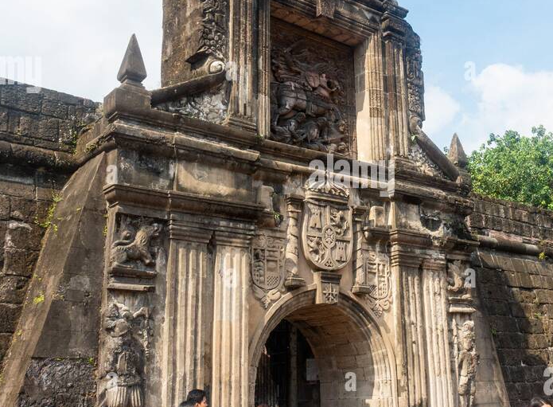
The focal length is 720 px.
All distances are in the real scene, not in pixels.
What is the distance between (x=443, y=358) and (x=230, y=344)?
11.9 feet

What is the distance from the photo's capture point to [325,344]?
11.0 m

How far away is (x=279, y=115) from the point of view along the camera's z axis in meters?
10.5

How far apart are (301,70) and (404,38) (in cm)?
198

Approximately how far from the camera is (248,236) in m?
9.10

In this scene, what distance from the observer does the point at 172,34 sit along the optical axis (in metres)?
10.3

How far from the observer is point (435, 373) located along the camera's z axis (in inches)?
409

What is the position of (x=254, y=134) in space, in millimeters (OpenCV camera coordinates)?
(-279, -901, 9468)

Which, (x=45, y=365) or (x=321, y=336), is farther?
(x=321, y=336)

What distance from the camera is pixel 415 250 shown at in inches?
420

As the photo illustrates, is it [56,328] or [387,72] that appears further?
[387,72]

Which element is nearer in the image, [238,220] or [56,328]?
[56,328]

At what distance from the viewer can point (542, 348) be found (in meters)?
14.5

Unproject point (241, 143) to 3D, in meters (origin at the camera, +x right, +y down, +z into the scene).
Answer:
(-0.44, -0.77, 9.38)

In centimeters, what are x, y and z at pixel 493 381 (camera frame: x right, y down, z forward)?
(362, 297, 1168)

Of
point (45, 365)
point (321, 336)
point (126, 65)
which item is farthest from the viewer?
point (321, 336)

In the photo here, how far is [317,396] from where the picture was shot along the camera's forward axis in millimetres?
11572

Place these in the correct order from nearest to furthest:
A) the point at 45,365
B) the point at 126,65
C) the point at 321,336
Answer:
the point at 45,365 → the point at 126,65 → the point at 321,336

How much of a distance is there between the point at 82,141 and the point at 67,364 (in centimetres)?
304

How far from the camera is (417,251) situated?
35.1ft

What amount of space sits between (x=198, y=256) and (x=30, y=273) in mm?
1938

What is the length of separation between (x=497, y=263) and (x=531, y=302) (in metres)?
1.17

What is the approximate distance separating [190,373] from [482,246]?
8325 mm
